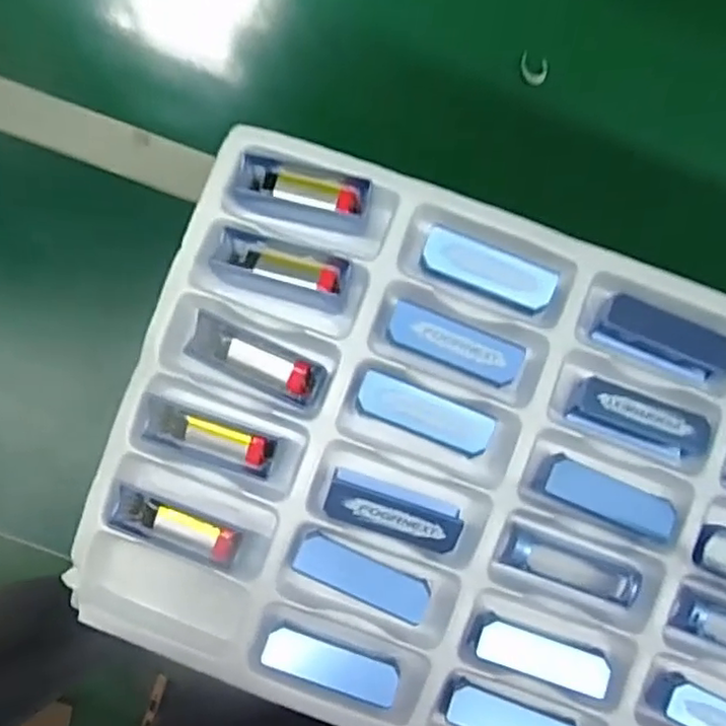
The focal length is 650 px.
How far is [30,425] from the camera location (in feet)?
1.659

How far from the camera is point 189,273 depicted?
1.286 ft

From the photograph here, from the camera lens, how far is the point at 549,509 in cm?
37.4

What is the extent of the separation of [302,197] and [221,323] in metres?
0.091

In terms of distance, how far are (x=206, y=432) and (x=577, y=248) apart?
24.3 centimetres

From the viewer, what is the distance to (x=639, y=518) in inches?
14.48

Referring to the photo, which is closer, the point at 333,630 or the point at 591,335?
the point at 333,630

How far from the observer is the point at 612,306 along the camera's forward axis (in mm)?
395

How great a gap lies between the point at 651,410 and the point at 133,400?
302 mm

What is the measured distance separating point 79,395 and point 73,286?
8.8 cm

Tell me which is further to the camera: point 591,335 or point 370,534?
point 591,335

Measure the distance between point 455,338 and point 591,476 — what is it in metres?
0.114

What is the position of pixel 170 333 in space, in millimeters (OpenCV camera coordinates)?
(-110, -14, 384)

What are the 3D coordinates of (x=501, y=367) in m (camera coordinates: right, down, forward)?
(0.079, 0.005, 0.372)

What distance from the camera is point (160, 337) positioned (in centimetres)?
38.5

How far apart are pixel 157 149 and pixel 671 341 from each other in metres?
0.423

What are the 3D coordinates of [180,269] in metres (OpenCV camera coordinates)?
(-0.105, -0.051, 0.393)

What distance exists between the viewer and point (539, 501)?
0.375 metres

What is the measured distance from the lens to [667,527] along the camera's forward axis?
362 millimetres

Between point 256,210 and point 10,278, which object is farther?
point 10,278

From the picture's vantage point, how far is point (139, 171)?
572 mm
